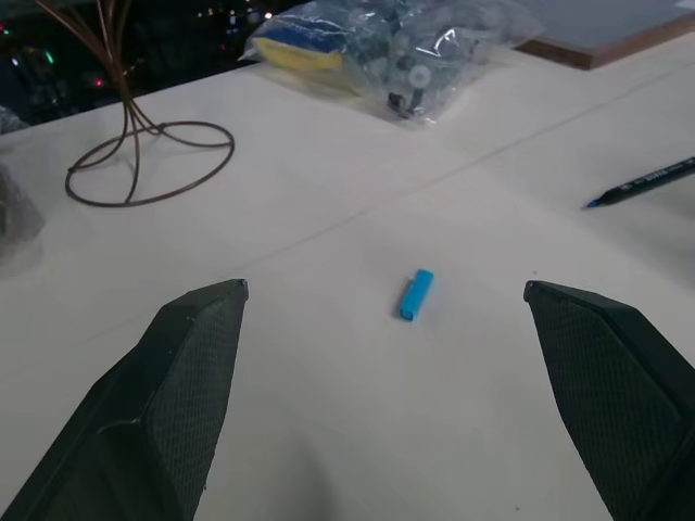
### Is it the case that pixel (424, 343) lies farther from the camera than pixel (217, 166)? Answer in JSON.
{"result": false}

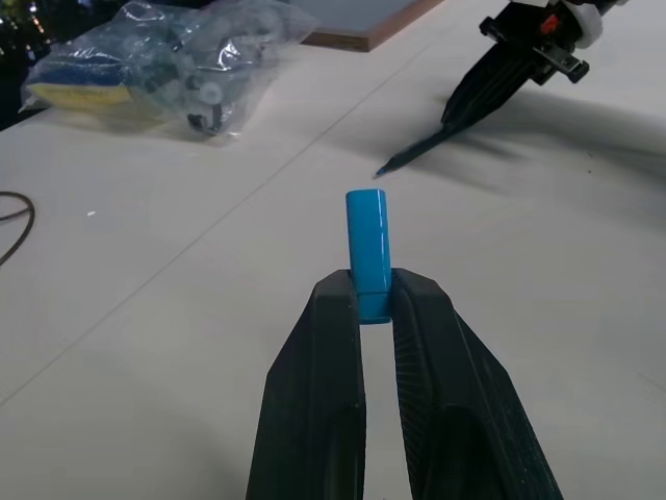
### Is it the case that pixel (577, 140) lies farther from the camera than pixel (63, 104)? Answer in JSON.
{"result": false}

